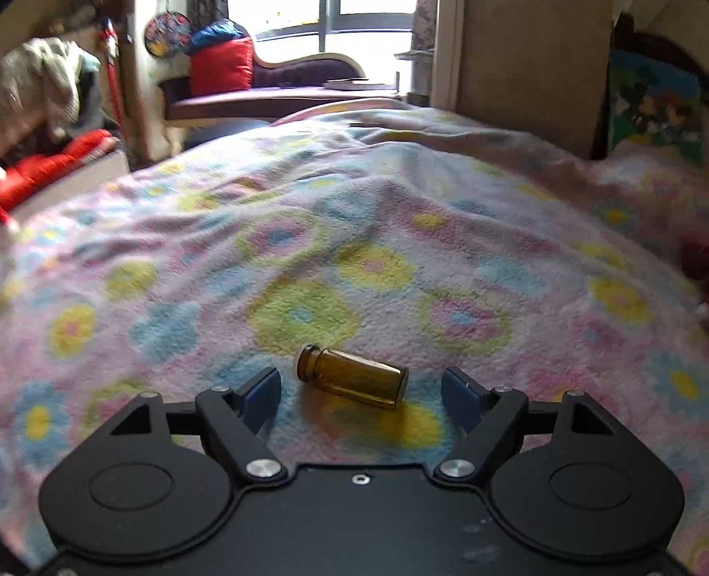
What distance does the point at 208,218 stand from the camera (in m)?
0.294

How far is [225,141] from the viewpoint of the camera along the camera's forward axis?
600 millimetres

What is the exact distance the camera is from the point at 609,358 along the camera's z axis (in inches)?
5.91

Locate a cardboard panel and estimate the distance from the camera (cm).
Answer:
[527, 66], 53.4 cm

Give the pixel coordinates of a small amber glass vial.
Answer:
(352, 376)

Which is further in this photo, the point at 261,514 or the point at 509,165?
the point at 509,165

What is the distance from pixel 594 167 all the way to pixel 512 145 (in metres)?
0.162

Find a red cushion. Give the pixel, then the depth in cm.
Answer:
(221, 66), 154.0 cm

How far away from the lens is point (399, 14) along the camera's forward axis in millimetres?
1311

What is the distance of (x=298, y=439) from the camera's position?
5.26 inches

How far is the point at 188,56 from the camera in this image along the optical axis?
5.196 ft

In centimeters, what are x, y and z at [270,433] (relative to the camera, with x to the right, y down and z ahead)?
(-4.2, 6.3, 13.6)

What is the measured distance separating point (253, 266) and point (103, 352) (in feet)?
0.412

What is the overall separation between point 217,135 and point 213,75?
985 mm

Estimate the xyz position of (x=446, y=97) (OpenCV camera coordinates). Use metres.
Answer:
(0.204, -0.471, 0.680)

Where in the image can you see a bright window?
(368, 17)

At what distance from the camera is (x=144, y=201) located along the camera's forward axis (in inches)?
15.67

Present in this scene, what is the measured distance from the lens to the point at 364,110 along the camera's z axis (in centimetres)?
66.3

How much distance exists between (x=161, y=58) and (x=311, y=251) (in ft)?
7.860

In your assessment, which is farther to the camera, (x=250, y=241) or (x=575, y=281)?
(x=250, y=241)

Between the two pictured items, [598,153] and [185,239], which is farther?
[598,153]
